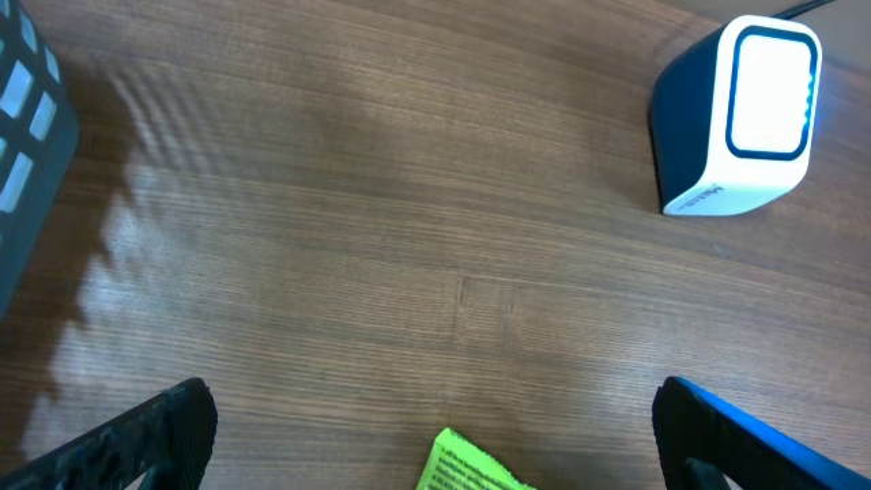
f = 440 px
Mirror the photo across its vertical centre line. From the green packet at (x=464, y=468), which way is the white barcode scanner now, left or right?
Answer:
left
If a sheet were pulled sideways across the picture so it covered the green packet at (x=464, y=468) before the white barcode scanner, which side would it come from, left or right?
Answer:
left
